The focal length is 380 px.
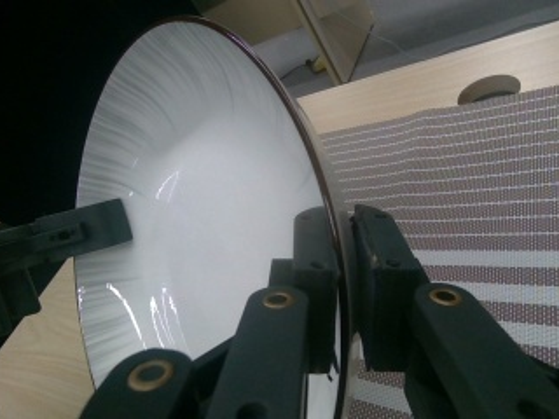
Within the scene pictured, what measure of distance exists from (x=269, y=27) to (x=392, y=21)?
0.640m

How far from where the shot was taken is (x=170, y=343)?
8.03 inches

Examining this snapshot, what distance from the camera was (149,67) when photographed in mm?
174

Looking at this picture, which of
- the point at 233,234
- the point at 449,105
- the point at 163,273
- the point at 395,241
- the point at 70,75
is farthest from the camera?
the point at 70,75

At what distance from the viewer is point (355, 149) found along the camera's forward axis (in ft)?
1.205

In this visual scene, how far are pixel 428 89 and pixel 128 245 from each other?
308 millimetres

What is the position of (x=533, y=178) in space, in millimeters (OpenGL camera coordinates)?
(170, 20, -241)

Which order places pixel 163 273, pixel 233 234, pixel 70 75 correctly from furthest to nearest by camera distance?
pixel 70 75, pixel 163 273, pixel 233 234

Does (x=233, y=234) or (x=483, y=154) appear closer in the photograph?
(x=233, y=234)

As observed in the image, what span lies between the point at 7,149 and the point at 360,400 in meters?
1.064

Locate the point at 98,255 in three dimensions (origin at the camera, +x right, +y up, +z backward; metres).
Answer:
(-0.100, -0.026, -0.218)

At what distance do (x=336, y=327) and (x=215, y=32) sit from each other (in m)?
0.108

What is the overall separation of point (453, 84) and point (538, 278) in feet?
0.716

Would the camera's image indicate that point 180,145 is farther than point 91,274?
No

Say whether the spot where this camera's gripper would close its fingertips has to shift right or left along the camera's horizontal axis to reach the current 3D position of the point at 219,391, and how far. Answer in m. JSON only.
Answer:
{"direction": "left", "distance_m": 0.024}

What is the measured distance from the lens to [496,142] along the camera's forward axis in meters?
0.278

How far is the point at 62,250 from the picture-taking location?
201 mm

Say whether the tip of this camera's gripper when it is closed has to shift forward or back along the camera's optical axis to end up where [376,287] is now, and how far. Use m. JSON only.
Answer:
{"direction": "back", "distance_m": 0.039}

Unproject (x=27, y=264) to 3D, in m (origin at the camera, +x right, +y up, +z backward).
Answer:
(-0.124, -0.027, -0.196)

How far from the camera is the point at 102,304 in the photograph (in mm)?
216

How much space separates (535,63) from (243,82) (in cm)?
29.5

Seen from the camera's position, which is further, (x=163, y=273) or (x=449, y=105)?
(x=449, y=105)

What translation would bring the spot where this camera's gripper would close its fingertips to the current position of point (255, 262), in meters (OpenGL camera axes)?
(-0.027, -0.017, -0.059)

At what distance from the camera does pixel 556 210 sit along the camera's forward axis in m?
0.220

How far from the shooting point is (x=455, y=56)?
0.375 meters

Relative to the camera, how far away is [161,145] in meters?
0.194

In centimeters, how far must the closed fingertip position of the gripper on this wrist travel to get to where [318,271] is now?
4.0
